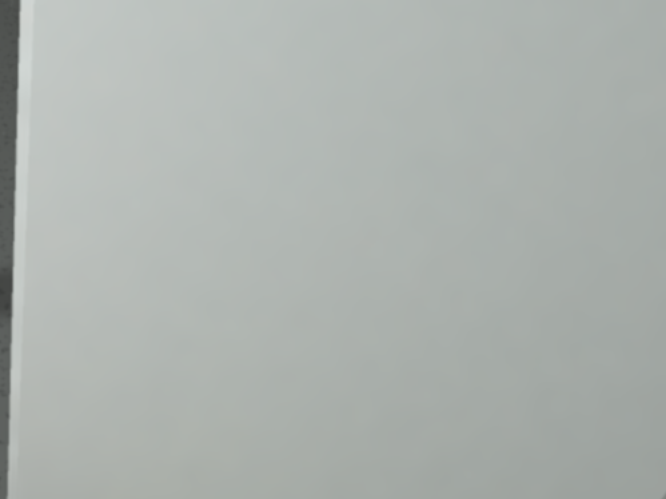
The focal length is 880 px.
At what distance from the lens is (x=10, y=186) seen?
0.905m

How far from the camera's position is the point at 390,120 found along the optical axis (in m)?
0.335

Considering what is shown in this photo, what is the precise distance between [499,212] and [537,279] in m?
0.033

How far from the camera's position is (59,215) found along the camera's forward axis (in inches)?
16.21

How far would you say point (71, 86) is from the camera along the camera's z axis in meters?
0.373

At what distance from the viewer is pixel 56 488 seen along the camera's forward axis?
523 mm

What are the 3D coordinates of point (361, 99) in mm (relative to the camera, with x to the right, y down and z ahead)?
(11, -57, 334)

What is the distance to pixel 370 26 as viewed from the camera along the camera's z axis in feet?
1.046

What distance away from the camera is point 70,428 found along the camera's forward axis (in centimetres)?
49.0

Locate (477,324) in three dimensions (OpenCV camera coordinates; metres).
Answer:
(0.061, 0.032, 0.370)

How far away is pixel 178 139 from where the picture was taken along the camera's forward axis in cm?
36.9

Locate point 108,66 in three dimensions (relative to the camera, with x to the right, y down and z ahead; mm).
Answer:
(-92, -75, 362)

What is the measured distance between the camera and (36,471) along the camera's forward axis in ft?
1.708
